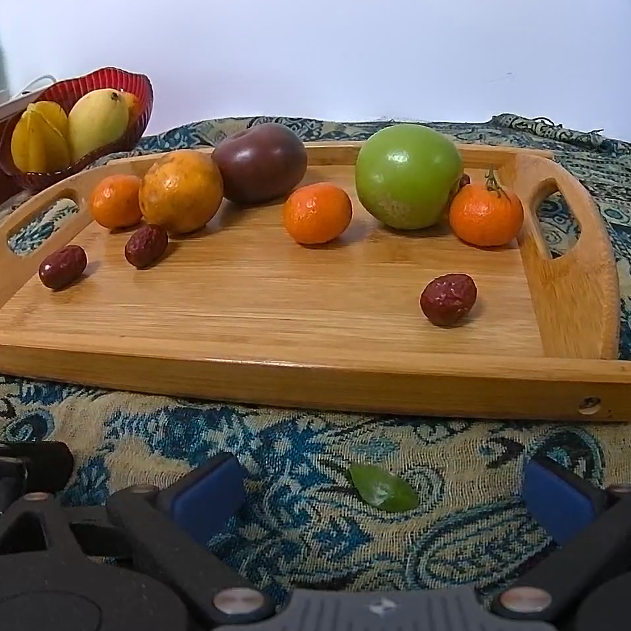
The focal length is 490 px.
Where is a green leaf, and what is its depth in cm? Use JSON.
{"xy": [383, 489], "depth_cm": 15.7}
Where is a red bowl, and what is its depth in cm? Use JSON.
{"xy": [136, 86], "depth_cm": 51.1}
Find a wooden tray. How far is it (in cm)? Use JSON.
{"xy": [258, 330], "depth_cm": 20.5}
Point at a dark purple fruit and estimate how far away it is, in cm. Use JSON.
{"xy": [260, 162], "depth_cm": 28.7}
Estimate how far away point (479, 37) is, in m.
0.569
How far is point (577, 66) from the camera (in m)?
0.573
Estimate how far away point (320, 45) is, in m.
0.595
